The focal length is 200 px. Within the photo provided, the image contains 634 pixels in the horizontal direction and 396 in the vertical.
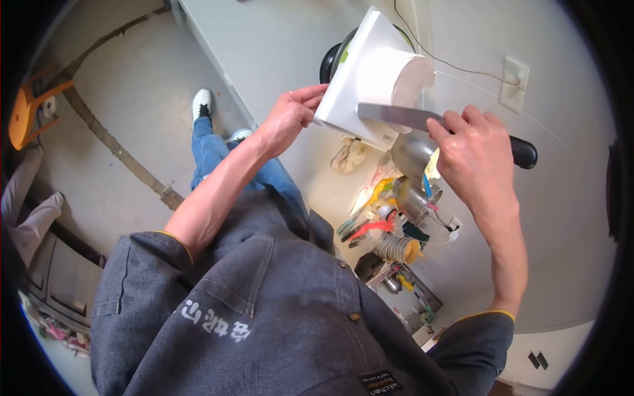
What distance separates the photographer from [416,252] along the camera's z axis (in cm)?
119.5

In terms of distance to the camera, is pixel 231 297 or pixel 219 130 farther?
pixel 219 130

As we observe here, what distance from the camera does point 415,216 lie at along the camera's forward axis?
86.0 cm

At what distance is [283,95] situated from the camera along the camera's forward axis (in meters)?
0.30

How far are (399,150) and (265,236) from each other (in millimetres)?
557

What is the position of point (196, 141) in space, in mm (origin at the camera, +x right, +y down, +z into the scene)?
(-479, -211, 728)

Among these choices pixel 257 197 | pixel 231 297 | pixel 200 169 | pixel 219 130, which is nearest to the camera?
pixel 231 297

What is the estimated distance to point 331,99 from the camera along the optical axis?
1.098 feet

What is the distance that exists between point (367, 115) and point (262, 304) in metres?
0.39

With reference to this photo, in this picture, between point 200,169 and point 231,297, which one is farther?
point 200,169

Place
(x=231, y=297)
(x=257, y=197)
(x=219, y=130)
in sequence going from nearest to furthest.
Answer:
1. (x=231, y=297)
2. (x=257, y=197)
3. (x=219, y=130)

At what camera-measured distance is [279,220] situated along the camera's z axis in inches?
15.44

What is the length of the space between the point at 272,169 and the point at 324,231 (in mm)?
330

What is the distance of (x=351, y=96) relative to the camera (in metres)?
0.34

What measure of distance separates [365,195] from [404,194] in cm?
24.2

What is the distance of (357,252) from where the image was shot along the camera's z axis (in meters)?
1.29

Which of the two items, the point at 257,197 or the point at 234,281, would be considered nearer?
the point at 234,281

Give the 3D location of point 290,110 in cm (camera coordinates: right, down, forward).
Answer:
(-3.2, -12.2, 28.4)

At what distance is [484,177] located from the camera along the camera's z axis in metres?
0.14

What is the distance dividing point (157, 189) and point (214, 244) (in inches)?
46.29

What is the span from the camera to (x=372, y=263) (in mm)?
1290

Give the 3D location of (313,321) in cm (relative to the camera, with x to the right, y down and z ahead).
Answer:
(0.2, 12.8, 17.2)

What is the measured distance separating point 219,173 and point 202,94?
924 millimetres
